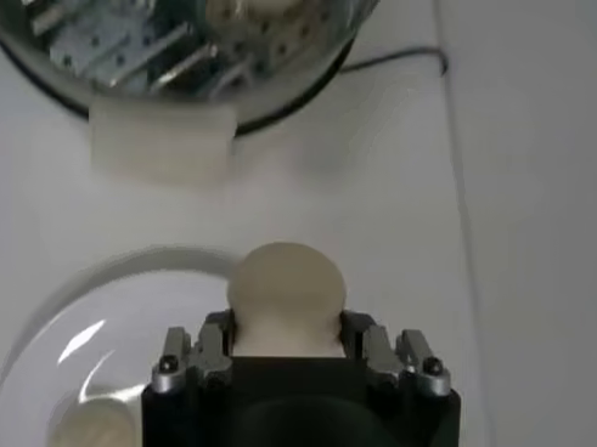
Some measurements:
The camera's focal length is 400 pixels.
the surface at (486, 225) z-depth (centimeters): 44
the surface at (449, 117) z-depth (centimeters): 51
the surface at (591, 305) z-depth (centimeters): 32
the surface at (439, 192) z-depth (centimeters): 50
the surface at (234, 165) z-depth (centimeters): 46
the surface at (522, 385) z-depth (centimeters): 40
